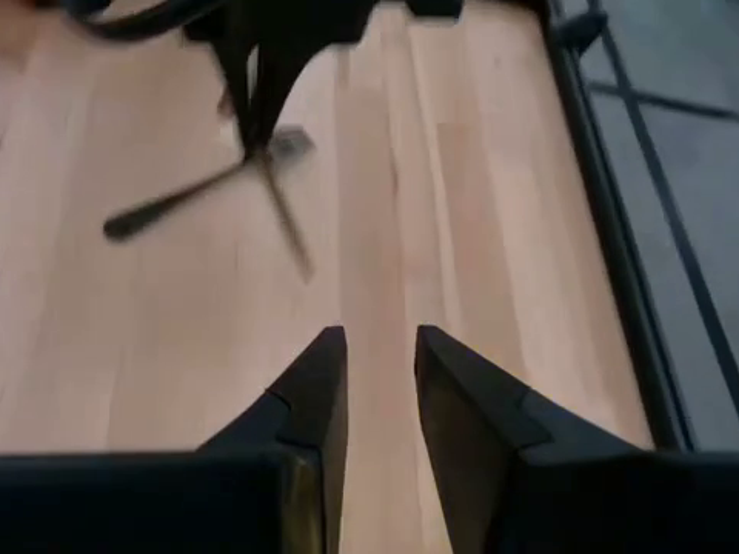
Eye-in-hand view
Input: Could you check which is nearer to the camera, the point at (471, 123) or the point at (428, 219)?
Output: The point at (428, 219)
Input: The point at (707, 143) vs the point at (183, 200): is the first one nearer the camera? (yes/no)
Output: No
Input: For my depth test, please say which of the point at (678, 74) and the point at (667, 213) is the farther object.
Output: The point at (678, 74)
Input: distance from camera to the point at (570, 316)?
Output: 417 mm
Input: What is the distance between the point at (570, 316) and the point at (678, 74), measured point to point?
Output: 2545 mm
Input: Length of the straight line joining the point at (667, 213) and the point at (707, 143)?
Output: 528 mm
Input: Calculate the distance from the point at (471, 123) to the point at (428, 219).
Output: 125 mm
